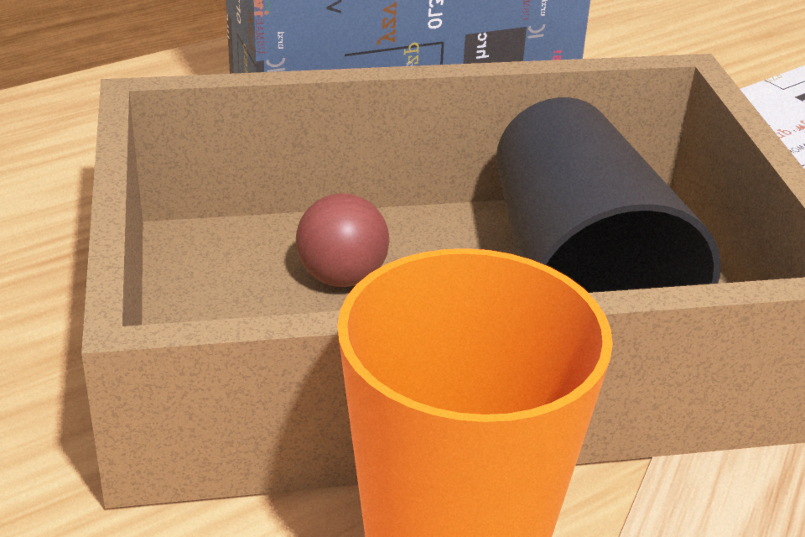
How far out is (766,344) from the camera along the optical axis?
18.35 inches

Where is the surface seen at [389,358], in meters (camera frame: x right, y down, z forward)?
(-0.004, 0.030, 0.414)

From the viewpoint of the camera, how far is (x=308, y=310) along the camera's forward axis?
55.6 centimetres

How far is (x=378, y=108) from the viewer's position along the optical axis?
0.593 metres

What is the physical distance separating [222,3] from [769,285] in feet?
8.900

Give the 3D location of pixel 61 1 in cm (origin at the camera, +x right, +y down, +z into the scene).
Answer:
(-83.0, -65.1, 300.8)

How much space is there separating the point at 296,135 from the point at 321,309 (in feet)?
0.300

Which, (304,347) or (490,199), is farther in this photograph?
(490,199)

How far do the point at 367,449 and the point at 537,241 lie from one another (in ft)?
0.522

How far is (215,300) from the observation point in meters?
0.560

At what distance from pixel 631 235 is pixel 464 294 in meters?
0.182

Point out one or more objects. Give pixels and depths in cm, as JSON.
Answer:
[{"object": "cup", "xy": [586, 185], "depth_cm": 50.6}]

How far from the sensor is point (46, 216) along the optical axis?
0.619 metres

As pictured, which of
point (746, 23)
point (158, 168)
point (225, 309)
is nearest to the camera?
point (225, 309)

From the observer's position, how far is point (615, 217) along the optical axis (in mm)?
586

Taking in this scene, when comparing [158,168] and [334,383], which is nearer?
[334,383]

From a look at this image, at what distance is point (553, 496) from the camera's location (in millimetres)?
382

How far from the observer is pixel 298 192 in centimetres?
61.4
